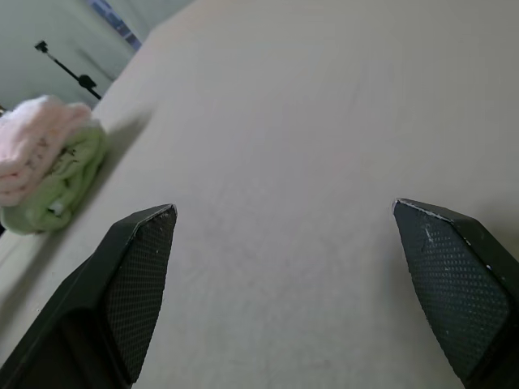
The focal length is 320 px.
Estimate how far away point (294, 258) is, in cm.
14.8
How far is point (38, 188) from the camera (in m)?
0.367
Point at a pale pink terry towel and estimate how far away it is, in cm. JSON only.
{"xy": [35, 131], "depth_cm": 36.2}
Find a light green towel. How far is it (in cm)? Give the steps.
Pixel: (47, 208)
Edges: (18, 233), (106, 141)
Size in the image = √((106 - 18)² + (233 - 141)²) = 127 px
True size ≈ 15.3 cm
Distance from the camera = focal length × true size / size in the image = 320 × 15.3 / 127 = 38.6 cm
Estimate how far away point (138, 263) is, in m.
0.071
